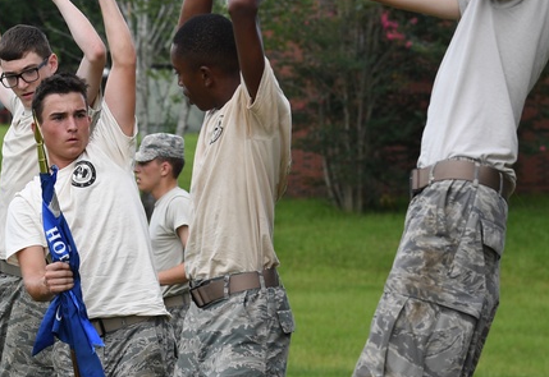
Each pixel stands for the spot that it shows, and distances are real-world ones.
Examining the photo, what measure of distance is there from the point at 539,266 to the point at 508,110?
19.5 meters

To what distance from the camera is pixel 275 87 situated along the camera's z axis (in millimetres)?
5012

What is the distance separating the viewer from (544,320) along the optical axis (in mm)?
18670

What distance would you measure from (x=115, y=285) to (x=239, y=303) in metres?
0.74

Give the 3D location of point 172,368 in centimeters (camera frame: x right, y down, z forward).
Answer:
(-38, 67, 548)

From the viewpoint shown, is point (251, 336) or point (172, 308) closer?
point (251, 336)

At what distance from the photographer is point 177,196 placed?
332 inches

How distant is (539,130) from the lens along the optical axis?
92.6 feet

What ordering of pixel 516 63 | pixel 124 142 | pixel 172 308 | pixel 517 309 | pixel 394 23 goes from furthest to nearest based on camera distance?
pixel 394 23
pixel 517 309
pixel 172 308
pixel 124 142
pixel 516 63

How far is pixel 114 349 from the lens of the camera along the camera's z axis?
17.7 feet

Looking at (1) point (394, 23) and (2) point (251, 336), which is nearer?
(2) point (251, 336)

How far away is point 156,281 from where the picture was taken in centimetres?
552

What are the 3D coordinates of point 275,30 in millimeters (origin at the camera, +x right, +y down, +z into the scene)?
(13, -2850, 26795)

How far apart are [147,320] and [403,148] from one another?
77.0 ft

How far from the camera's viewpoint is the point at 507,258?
78.5ft

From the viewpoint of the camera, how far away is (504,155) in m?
4.11

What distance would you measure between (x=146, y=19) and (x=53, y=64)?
1487 cm

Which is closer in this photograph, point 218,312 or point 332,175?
point 218,312

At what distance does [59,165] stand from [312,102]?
22.7 m

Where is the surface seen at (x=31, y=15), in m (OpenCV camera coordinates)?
(-8.06, -5.75, 48.74)

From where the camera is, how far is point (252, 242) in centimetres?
497

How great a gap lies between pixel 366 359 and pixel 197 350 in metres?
0.99

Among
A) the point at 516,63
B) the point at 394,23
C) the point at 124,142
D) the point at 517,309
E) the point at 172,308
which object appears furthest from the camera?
the point at 394,23
